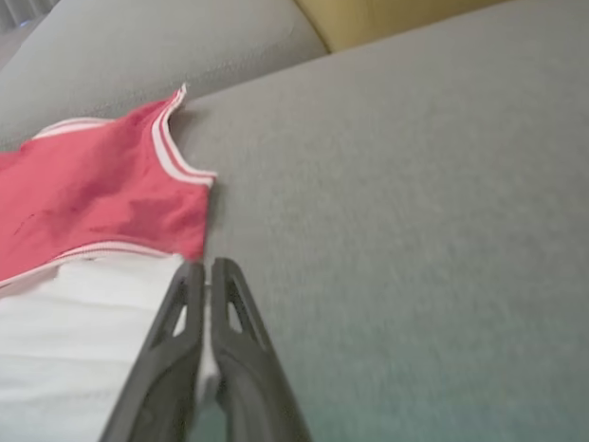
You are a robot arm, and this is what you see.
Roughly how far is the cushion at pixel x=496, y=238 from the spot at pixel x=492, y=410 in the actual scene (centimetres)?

Around 7.0 cm

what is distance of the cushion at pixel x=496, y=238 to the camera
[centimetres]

Around 19.7 cm

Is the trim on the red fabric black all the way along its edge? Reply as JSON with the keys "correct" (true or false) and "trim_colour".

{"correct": false, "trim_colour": "white with a red stripe"}

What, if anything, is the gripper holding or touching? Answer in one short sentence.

Its tips appear to be at the edge of the white and red fabric, though it isn't clear whether they are gripping it.

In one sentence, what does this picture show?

A dark gripper reaches over a grey upholstered surface, where a red garment with white trim lies next to white fabric.

